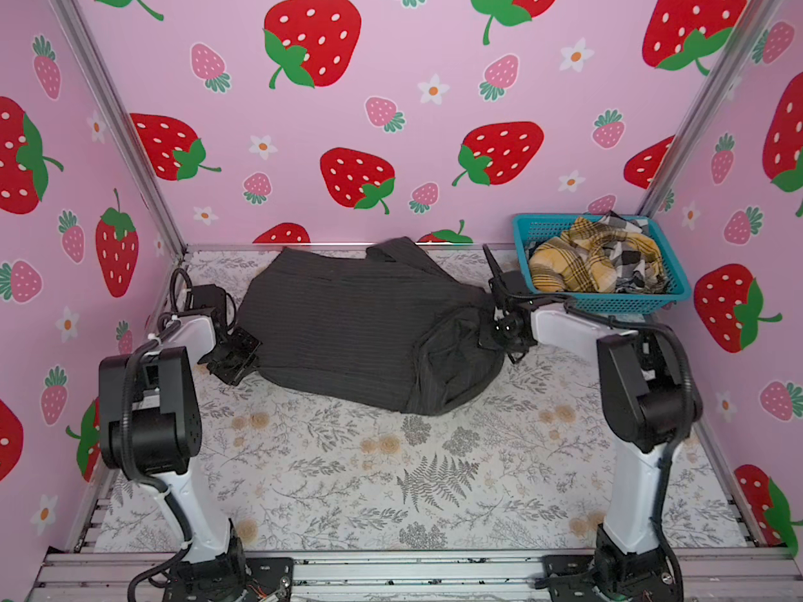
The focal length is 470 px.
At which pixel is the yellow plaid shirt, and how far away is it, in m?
(580, 260), 1.071 m
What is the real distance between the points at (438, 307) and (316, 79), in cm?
55.1
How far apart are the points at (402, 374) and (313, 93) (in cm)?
59.6
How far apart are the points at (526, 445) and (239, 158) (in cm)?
86.9
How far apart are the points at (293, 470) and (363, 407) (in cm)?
17.8
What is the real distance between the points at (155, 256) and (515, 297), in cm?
88.1
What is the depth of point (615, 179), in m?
1.122
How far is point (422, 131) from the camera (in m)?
1.022
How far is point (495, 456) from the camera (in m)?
0.891
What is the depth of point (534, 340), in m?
0.758
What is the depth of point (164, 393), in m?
0.519
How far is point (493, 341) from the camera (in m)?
0.946
